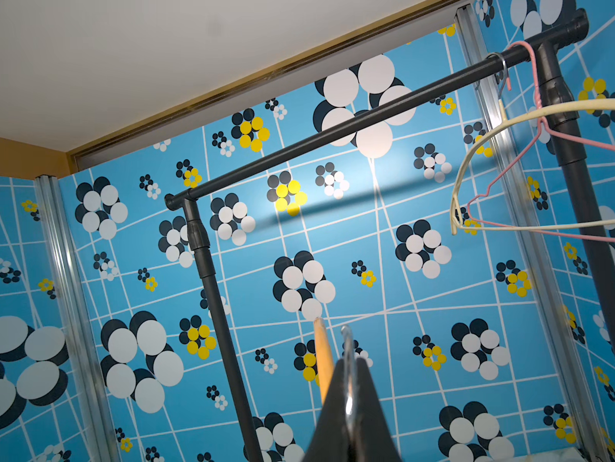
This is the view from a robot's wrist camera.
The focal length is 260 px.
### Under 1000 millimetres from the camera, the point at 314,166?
yes

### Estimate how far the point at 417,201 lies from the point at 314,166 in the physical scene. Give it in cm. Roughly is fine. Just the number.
27

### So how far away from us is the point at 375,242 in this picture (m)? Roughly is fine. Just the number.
0.63

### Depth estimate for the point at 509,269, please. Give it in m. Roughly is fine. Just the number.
0.54

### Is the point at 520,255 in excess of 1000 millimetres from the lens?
no

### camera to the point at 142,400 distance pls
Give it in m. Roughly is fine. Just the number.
0.81

